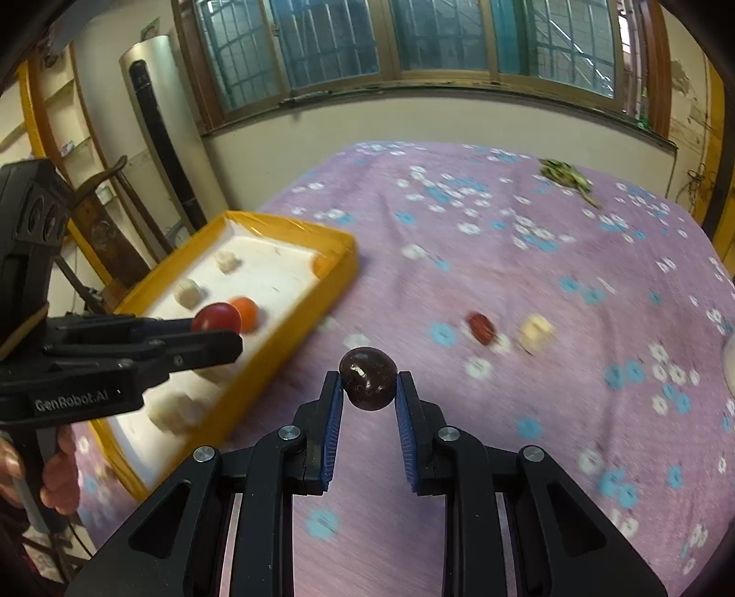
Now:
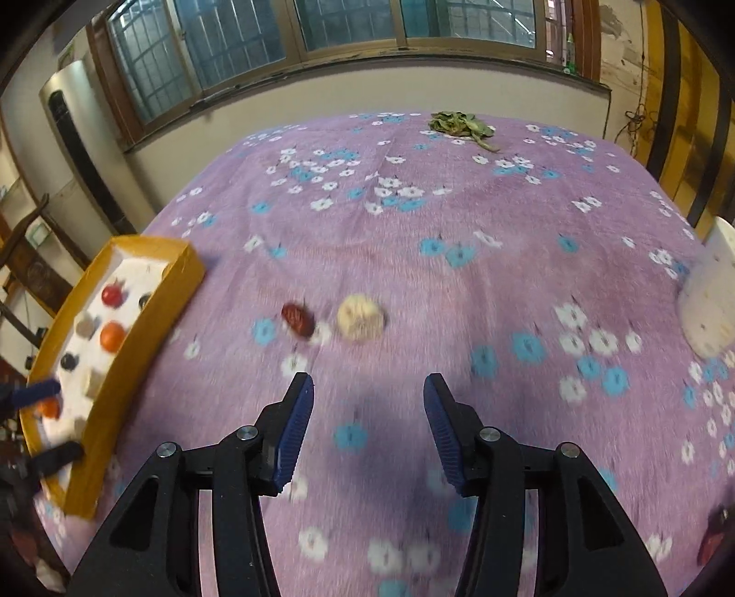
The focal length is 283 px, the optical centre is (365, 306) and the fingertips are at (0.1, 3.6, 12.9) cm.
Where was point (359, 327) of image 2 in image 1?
[539, 341]
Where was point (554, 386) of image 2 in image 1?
[650, 401]
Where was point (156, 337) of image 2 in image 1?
[309, 323]
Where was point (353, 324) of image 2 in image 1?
[538, 339]
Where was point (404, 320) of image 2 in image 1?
[559, 340]
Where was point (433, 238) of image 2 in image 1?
[570, 278]
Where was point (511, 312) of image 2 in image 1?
[625, 344]
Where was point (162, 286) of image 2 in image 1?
[330, 273]
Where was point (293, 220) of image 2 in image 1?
[446, 237]
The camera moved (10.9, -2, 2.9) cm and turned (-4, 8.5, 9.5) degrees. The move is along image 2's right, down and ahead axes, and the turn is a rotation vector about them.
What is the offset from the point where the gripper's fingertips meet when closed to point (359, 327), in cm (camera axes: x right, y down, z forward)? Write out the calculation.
Match in image 1: (539, 341)
Lens distortion: too large to triangulate
Depth ~ 17.6 cm
Right of the camera = (x - centre x) * depth / focal length = (359 - 365) * 17.6 / 283 = -0.4 cm
Down from the camera = (y - centre y) * depth / focal length = (327 - 306) * 17.6 / 283 = 1.3 cm
From the fingertips = (right, down, depth) - fingertips = (-0.4, 1.3, 17.6) - (0.1, 3.6, 12.9) = (-0.5, -2.3, 4.7) cm
Is that point where the fingertips would close? no
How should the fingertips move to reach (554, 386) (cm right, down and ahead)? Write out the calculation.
Match in image 1: (650, 401)
Lens distortion: too large to triangulate
Depth ~ 14.4 cm
Right of the camera ~ 11.9 cm
Down from the camera ~ 5.0 cm
From the fingertips = (right, down, depth) - fingertips = (11.9, 5.0, 14.4) - (0.1, 3.6, 12.9) = (11.8, 1.4, 1.5) cm
Is that point where the fingertips would close? no
